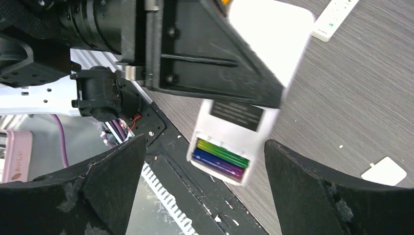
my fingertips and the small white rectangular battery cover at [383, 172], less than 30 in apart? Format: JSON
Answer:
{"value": true}
